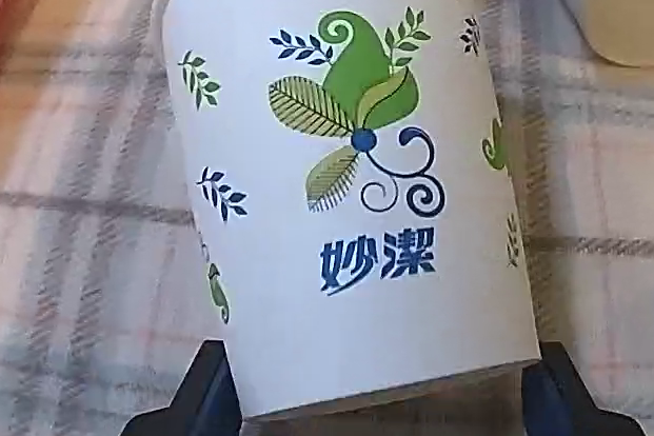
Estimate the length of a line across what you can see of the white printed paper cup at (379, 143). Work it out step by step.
Physical size ~ 5.3 cm
Endpoints: (187, 177), (502, 123)
Size in pixels = sqrt((502 - 187)**2 + (177 - 123)**2) = 320 px
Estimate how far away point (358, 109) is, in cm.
9.5
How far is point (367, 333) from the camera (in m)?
0.091
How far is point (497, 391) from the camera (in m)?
0.133
